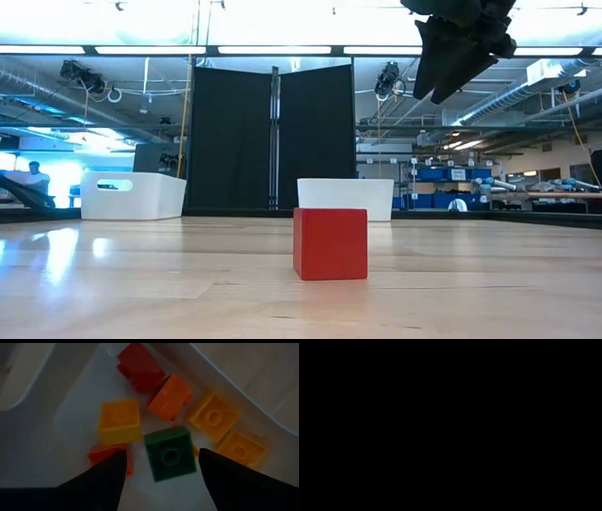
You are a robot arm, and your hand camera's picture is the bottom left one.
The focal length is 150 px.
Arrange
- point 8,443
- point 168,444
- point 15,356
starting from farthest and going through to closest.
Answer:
point 8,443 > point 15,356 > point 168,444

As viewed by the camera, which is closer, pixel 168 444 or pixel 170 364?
pixel 168 444

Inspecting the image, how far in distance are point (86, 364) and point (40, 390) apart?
51mm

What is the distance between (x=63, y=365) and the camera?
13.9cm

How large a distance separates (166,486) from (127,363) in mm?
142

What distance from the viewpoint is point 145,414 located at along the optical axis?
0.512 ft

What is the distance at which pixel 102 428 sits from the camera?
11.6cm

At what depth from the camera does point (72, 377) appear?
5.59 inches

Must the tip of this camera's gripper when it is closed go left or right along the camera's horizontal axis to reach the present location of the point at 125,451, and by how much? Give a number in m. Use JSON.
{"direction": "left", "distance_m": 0.027}

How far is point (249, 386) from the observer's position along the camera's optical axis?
0.156 meters

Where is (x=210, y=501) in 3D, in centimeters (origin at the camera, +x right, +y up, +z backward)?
(7.7, -9.5, -19.4)

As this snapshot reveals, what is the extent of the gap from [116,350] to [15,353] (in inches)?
3.51

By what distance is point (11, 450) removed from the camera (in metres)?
0.158

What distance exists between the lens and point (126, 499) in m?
0.183

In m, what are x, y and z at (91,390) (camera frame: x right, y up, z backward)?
(-0.057, 0.036, -0.146)

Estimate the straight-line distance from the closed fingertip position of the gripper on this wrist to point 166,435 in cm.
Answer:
1.5

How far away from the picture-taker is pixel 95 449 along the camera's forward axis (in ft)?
0.459

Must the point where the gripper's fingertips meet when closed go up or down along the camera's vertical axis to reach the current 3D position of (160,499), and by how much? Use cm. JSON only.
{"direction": "down", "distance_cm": 6.8}

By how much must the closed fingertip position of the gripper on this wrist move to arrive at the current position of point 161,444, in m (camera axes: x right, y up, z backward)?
(-0.002, 0.007, -0.003)

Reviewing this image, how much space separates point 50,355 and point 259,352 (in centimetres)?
19.9

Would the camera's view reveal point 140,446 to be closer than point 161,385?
No

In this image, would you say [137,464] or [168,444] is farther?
[137,464]

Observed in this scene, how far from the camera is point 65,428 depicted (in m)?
0.155

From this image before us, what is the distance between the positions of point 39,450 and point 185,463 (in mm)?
152

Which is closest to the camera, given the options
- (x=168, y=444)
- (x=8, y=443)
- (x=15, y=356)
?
(x=168, y=444)

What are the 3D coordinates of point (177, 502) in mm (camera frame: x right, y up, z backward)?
(34, -94, -190)

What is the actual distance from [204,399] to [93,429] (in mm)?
112
